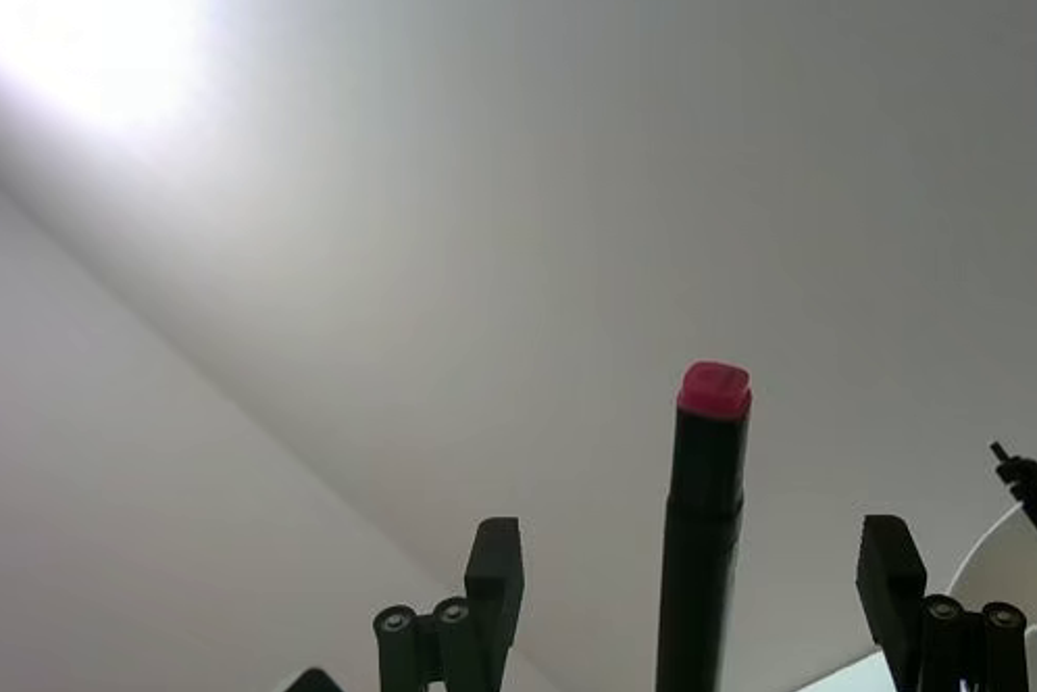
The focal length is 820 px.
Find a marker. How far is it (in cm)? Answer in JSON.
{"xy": [702, 524], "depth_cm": 15.2}
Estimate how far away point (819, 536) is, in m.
0.626
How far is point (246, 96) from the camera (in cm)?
68.9
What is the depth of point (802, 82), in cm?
43.3
